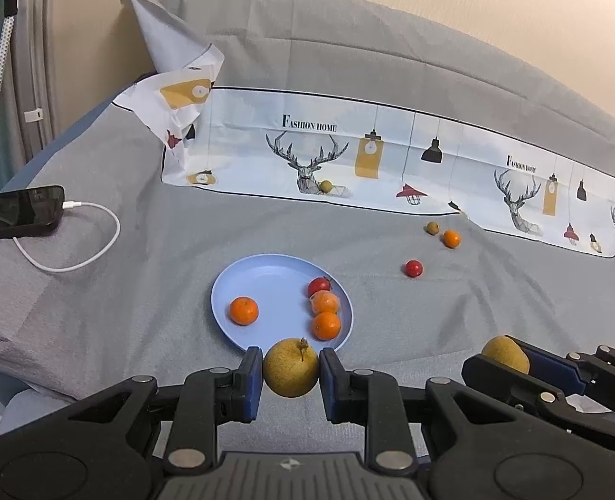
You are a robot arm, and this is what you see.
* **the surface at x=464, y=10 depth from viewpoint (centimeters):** 74.2
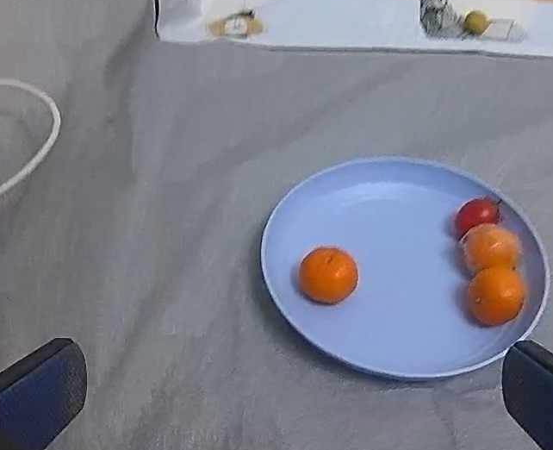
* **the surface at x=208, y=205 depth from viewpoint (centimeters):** 48.6
